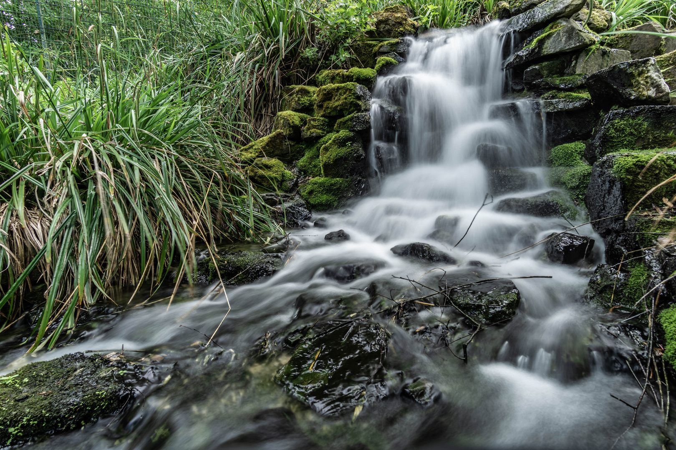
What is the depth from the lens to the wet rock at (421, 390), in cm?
151.7
